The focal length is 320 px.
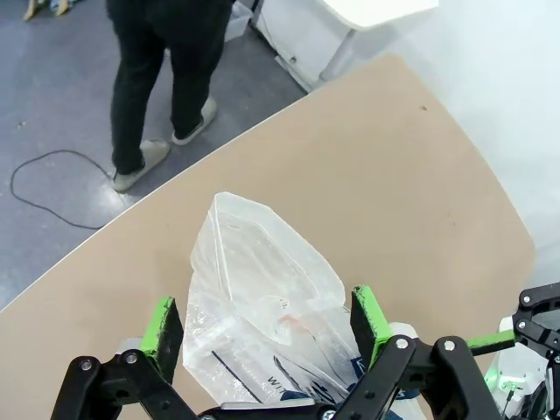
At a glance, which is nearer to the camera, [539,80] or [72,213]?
[539,80]

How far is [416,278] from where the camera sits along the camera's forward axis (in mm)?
455

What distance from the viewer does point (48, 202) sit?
1093mm

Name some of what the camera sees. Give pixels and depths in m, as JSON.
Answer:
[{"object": "person", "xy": [139, 83], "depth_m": 0.854}]

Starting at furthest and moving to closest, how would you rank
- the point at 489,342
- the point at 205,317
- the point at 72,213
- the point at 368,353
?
1. the point at 72,213
2. the point at 205,317
3. the point at 489,342
4. the point at 368,353

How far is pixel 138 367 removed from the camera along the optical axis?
8.8 cm

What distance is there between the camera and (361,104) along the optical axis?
20.17 inches

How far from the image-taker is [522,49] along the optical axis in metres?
0.721

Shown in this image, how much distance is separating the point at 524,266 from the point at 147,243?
0.736 meters

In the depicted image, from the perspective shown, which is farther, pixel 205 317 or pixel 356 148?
pixel 356 148

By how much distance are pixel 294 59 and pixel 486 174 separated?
52.73 inches

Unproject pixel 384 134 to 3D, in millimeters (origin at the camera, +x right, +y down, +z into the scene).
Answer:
(169, -157, 510)

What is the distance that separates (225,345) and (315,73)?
61.63 inches

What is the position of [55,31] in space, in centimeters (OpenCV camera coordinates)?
(-140.1, -118.2, 127.8)

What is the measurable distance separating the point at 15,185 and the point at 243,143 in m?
1.324

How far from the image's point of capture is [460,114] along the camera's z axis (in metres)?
1.106

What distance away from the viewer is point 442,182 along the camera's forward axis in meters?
0.528

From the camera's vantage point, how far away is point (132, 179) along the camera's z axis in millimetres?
1184
